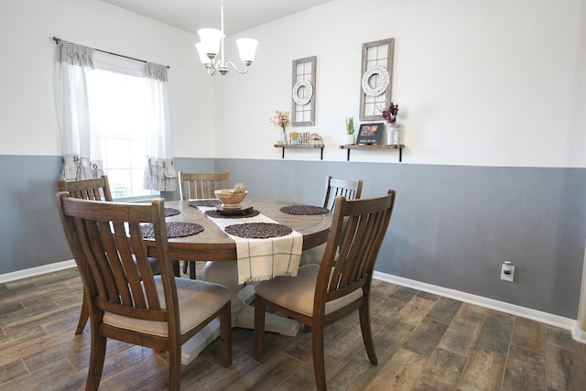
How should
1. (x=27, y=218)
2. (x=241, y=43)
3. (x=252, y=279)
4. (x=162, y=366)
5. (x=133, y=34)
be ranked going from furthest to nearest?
(x=133, y=34), (x=27, y=218), (x=241, y=43), (x=162, y=366), (x=252, y=279)

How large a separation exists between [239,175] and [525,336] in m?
3.27

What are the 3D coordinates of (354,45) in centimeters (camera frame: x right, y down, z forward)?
(59, -143, 311)

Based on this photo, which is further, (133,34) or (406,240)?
(133,34)

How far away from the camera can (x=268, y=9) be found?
343cm

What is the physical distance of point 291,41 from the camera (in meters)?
3.58

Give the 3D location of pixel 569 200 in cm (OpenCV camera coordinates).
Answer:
(187, 3, 220)

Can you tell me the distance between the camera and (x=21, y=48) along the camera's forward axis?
281 centimetres

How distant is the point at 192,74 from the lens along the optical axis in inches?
165

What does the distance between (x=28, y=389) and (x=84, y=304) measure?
51cm

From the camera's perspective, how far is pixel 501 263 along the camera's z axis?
248cm

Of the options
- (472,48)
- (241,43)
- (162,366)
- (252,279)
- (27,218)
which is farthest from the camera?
(27,218)

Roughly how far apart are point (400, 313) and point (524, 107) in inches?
67.6

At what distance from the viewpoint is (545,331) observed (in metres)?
2.20

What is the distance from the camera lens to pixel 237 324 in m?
2.14

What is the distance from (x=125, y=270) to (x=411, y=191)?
237cm

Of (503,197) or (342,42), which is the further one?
(342,42)

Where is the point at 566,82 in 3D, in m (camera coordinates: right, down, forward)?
(1.81, -0.75, 2.17)

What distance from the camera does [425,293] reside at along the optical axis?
9.15 feet

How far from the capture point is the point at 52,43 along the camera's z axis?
9.81 ft

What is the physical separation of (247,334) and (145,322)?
2.94 feet

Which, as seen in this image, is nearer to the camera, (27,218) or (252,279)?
(252,279)

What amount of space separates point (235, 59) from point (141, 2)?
1205 millimetres
